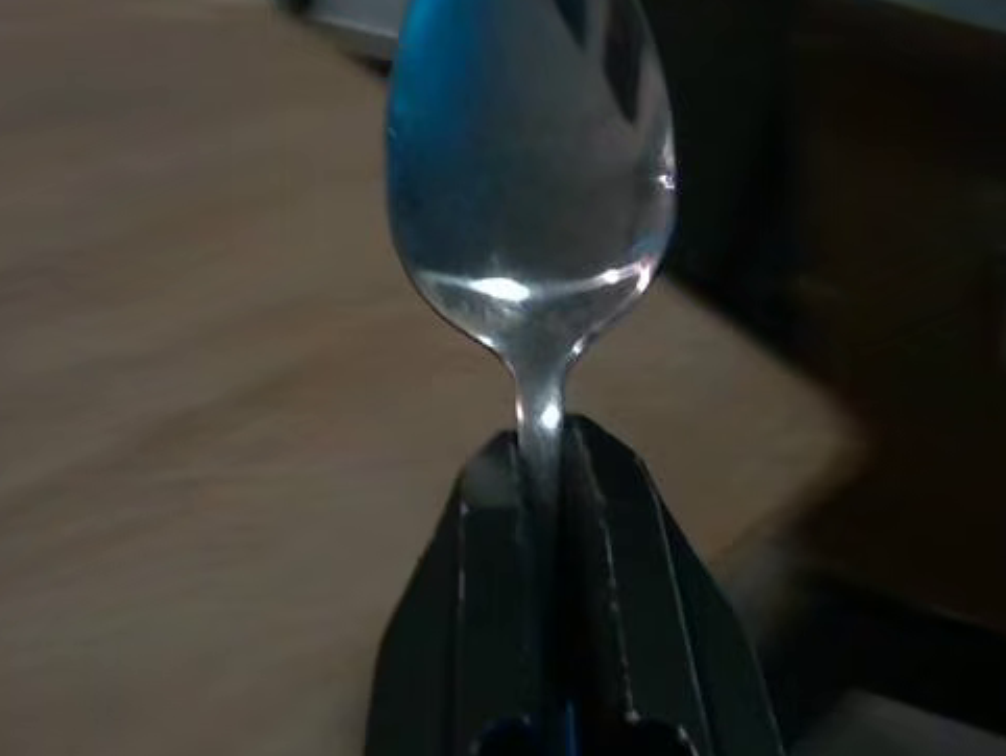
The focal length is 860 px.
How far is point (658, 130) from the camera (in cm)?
12.1
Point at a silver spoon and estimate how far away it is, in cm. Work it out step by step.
Position in the image: (529, 115)
Edges: (389, 196), (673, 196)
Size in pixels = 673 - 389 = 284 px
True size ≈ 4.0 cm
Distance = focal length × true size / size in pixels = 860 × 4.0 / 284 = 12.1 cm
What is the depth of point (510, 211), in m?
0.117
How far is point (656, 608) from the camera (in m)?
0.071
